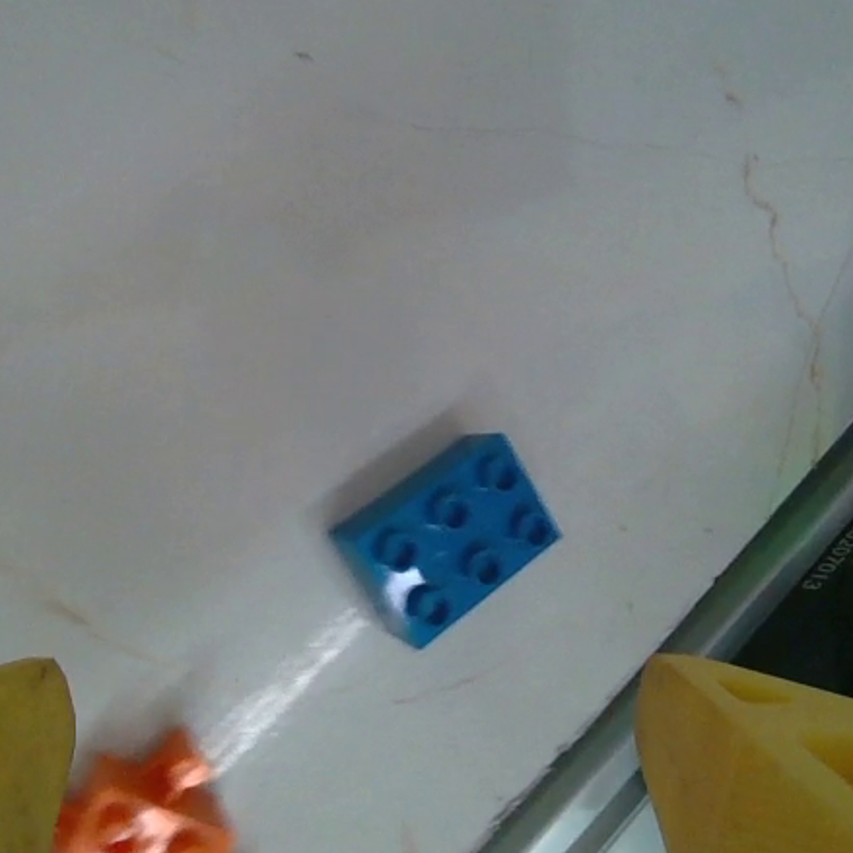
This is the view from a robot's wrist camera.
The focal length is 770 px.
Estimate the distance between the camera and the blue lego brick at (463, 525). It's roughly 17.9 centimeters from the lens.
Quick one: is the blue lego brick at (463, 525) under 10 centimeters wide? yep
